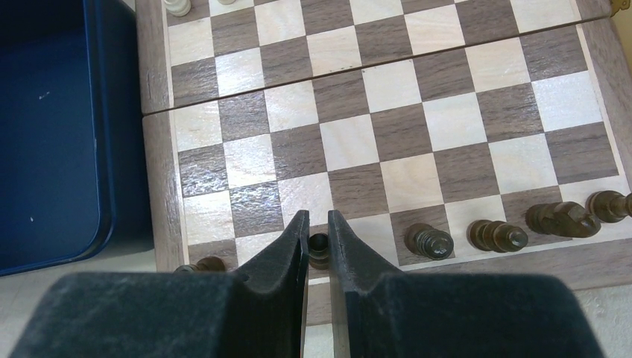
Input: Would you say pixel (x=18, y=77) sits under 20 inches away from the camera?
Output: Yes.
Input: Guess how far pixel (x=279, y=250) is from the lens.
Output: 96 millimeters.
